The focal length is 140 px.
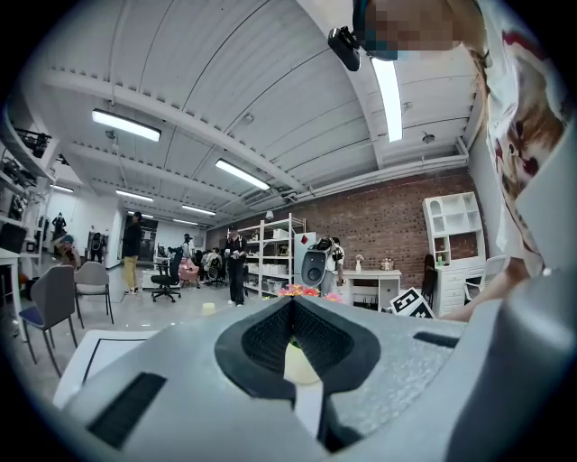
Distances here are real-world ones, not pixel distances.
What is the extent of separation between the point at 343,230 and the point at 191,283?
481.9cm

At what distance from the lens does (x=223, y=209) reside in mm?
5110

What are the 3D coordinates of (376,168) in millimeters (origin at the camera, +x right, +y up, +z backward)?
(1965, 1364, -2634)

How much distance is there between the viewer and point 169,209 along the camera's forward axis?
4486 millimetres

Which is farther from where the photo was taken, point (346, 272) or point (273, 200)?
point (273, 200)

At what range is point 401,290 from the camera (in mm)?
1999

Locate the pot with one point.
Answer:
(301, 362)

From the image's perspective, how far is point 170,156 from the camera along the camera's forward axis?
2.12m

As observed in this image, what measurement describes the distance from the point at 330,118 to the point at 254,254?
3643 millimetres

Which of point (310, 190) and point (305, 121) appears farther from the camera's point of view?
point (310, 190)

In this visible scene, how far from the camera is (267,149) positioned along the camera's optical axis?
2.30 metres

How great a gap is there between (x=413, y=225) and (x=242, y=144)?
3.48m

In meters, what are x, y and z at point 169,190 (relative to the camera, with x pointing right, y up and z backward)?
(-3.936, 1.221, -3.479)

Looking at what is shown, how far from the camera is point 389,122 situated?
1.17 meters

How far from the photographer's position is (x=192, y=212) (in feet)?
15.91

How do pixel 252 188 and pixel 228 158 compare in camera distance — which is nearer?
pixel 228 158

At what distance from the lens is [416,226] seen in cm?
201.8

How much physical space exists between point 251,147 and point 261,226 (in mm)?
2025
